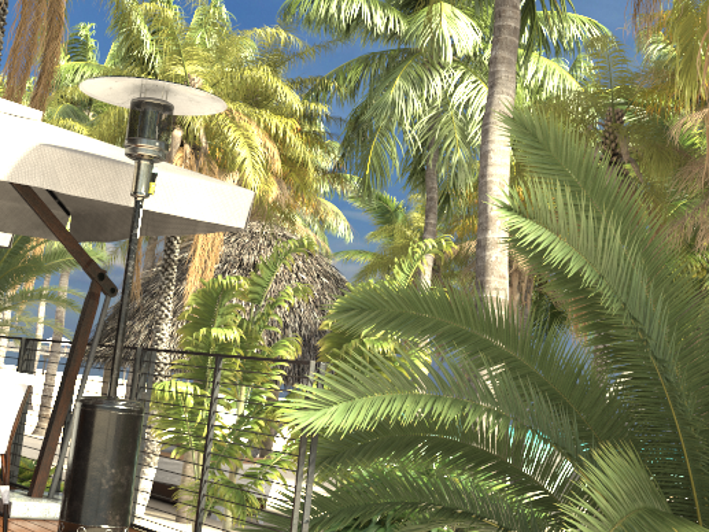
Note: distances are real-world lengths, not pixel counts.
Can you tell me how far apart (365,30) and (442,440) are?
2579cm

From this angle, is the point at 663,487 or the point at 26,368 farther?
the point at 26,368

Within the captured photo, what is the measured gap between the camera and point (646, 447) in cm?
685

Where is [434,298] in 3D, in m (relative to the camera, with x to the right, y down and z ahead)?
(0.46, 0.18, 7.12)

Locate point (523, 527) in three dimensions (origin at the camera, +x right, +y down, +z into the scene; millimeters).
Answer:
(875, 1352, 6515)

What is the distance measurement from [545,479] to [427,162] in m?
24.8

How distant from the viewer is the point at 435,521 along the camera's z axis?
8.11 meters

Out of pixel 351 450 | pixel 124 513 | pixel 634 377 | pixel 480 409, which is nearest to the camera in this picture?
pixel 124 513

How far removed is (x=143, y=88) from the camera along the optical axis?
18.7 ft

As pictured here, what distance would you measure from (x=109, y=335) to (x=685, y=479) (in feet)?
66.1

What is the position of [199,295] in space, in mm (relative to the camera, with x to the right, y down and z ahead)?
(-1921, 361, 15093)

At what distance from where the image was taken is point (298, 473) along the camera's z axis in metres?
5.68

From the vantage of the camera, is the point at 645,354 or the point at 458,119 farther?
the point at 458,119

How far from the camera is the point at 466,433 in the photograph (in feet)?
24.4

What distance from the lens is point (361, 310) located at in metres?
7.24

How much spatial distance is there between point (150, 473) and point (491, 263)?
11.3 meters

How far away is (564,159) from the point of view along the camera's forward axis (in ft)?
22.4

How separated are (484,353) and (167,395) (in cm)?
780

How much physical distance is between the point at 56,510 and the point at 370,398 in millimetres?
2120

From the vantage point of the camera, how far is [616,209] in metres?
6.77

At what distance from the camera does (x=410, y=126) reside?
110ft

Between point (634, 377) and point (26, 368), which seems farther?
point (26, 368)

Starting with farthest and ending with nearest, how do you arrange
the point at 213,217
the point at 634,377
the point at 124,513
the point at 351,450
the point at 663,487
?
the point at 351,450 > the point at 634,377 > the point at 663,487 > the point at 213,217 > the point at 124,513
